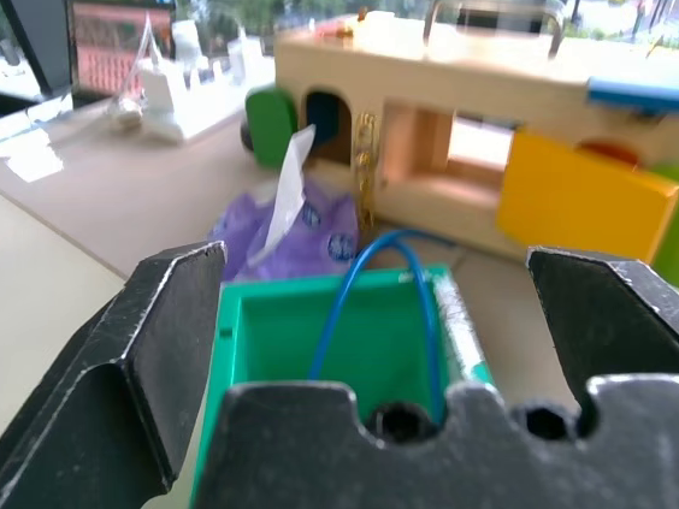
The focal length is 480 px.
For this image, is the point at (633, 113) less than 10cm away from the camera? No
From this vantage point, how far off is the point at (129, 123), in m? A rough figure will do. Approx. 0.64m
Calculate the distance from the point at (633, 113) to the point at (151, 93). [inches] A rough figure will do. Approx. 22in
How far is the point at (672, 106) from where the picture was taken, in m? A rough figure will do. Approx. 0.25m
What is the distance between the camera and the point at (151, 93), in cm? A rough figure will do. Approx. 62cm
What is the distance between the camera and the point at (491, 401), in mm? Approx. 53mm
